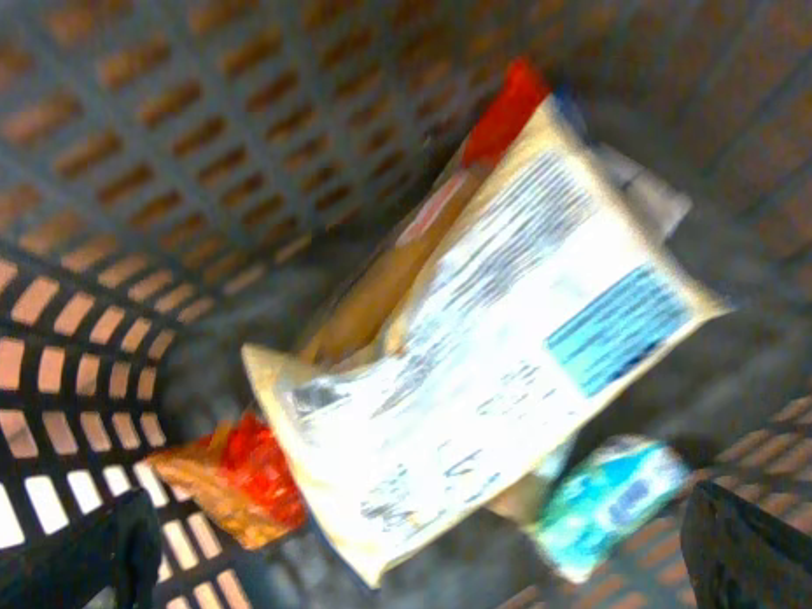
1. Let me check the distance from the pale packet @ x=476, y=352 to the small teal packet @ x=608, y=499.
9.8 centimetres
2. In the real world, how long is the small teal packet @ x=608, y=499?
8.0 centimetres
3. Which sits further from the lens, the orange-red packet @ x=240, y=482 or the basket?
the orange-red packet
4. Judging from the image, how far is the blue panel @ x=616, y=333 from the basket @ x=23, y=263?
25.1 centimetres
